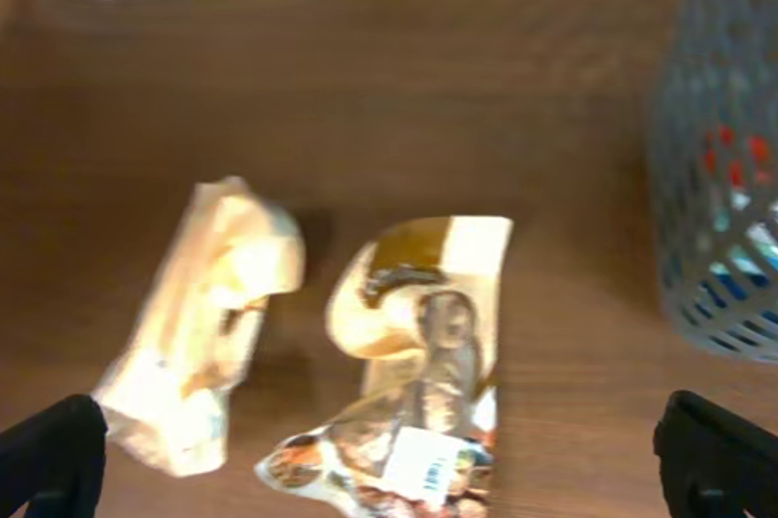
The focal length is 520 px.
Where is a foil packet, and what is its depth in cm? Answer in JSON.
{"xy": [235, 259], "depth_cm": 37.4}
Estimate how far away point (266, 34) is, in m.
0.530
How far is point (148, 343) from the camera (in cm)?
36.9
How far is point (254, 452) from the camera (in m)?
0.356
